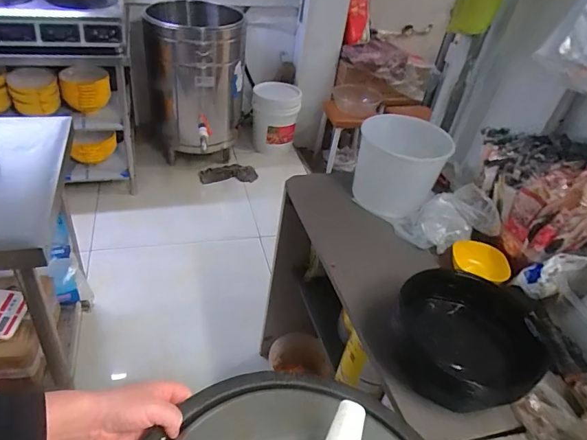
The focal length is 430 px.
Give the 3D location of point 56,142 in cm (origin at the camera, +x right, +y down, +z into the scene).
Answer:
(-67.0, -21.9, 115.1)

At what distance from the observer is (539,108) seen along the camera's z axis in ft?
3.49

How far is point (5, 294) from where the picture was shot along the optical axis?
1170 mm

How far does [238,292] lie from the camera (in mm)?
1878

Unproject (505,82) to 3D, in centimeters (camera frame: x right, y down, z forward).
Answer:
(53.7, -35.1, 114.2)

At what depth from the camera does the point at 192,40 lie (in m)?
2.08

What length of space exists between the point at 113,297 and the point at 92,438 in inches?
61.17

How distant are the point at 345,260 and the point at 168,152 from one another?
1.57 metres

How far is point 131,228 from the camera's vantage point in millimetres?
1983

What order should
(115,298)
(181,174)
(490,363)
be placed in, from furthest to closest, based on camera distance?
1. (181,174)
2. (115,298)
3. (490,363)

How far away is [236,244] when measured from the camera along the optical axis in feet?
6.81

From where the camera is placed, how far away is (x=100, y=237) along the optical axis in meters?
1.91

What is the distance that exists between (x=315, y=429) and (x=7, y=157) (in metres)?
1.06

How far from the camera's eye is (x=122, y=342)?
1754 millimetres

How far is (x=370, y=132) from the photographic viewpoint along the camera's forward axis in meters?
1.04

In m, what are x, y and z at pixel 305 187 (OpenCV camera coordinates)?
(0.029, -0.087, 1.134)

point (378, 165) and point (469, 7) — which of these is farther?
point (469, 7)

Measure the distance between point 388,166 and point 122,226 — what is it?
1421mm

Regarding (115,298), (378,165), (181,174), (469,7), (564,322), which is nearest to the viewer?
(564,322)

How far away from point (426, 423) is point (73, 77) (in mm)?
1884

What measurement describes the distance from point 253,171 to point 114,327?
1.16m

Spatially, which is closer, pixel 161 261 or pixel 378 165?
pixel 378 165
